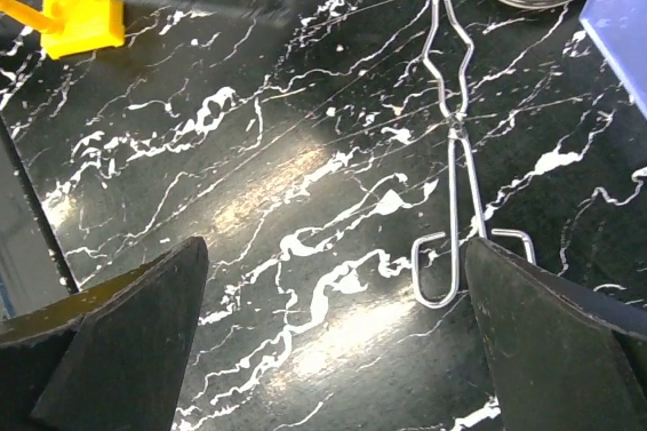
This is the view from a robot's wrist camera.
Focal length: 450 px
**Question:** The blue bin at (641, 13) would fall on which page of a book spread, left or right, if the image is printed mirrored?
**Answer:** left

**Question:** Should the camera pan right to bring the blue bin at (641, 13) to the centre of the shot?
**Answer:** yes

